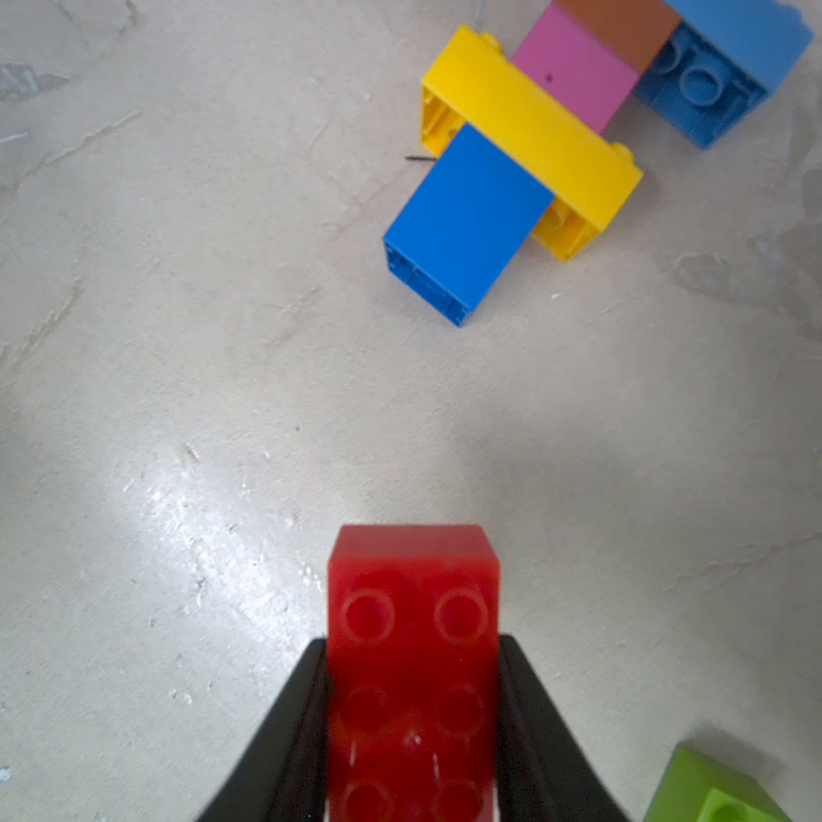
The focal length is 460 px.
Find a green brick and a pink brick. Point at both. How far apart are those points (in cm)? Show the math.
Green brick: pixel (706, 792), depth: about 14.5 cm
Pink brick: pixel (574, 66), depth: about 12.7 cm
Gap in the image plane: about 20.6 cm
Depth gap = 14.5 - 12.7 = 1.8 cm
Straight-line distance = sqrt(gap in the image plane^2 + depth gap^2) = sqrt(20.6^2 + 1.8^2) = 20.7 cm
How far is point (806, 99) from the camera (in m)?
0.160
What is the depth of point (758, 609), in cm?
16.2
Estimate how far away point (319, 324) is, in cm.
15.9
